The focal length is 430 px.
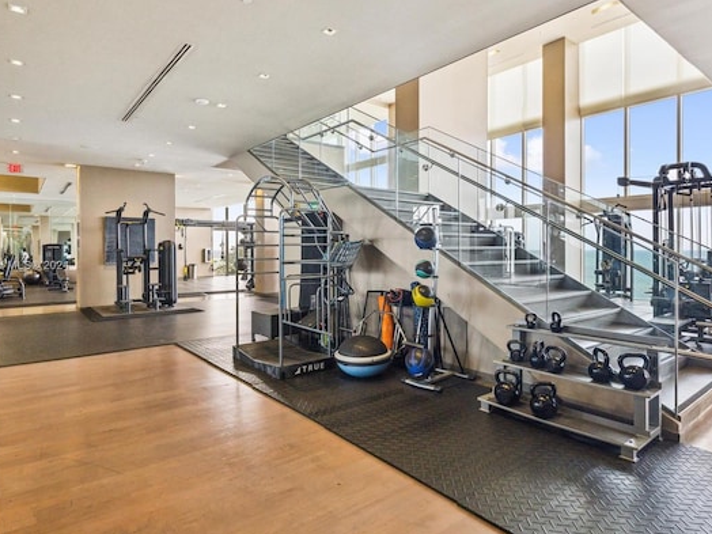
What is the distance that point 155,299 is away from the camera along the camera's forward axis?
9.55 metres

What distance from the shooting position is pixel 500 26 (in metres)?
4.08

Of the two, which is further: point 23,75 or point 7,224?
point 7,224

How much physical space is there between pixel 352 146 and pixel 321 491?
5.47m

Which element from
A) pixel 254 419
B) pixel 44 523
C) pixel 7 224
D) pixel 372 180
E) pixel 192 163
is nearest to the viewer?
pixel 44 523

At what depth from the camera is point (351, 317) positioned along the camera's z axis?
670 cm

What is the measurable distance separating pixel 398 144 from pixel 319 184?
4.89 ft

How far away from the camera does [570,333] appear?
401 cm

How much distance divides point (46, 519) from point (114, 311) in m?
7.80

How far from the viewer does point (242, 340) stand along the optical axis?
6749 mm

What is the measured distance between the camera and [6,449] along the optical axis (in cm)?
307

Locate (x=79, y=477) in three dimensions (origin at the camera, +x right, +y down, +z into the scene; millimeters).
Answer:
(-1809, 1376, 2735)

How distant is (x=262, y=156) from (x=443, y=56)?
4.69 meters

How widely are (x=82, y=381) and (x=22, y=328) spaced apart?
13.7ft

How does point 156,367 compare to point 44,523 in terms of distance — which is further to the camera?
point 156,367

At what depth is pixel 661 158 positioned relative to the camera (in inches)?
381

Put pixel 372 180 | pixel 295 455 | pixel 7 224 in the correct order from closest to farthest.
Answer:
pixel 295 455, pixel 372 180, pixel 7 224

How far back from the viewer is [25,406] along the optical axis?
12.7ft

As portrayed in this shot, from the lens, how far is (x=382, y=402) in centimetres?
418

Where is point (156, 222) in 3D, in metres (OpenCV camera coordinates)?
(-5.25, -1.18, 11.13)

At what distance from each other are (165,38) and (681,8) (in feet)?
15.1

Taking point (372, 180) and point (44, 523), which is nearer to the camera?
point (44, 523)

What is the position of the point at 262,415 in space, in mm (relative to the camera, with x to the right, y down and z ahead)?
(-838, 1325, 3843)
